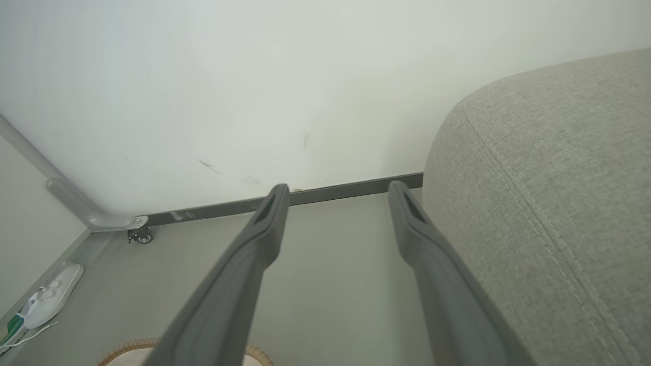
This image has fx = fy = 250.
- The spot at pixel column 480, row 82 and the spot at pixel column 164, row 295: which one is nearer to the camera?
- The spot at pixel column 480, row 82 sits closer.
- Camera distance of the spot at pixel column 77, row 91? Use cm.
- 52.4cm, roughly.
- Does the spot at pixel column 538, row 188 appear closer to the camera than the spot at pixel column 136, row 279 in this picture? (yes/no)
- Yes
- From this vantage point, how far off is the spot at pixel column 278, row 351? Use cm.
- About 43.2cm from the camera.
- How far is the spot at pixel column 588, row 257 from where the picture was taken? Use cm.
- It's roughly 11.4cm from the lens.
